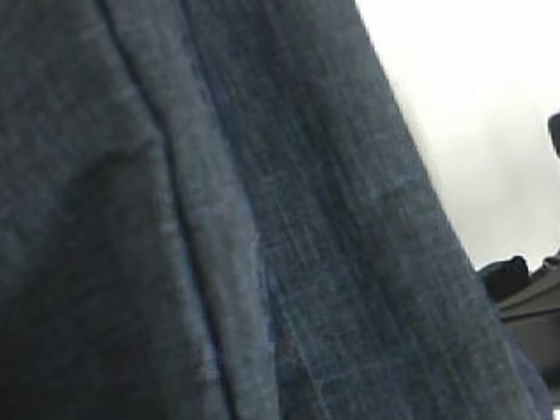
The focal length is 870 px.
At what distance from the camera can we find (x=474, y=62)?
0.561 m

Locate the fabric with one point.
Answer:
(128, 292)

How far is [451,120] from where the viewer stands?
1.750ft

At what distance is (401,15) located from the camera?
530 mm

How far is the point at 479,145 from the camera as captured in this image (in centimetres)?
54.3
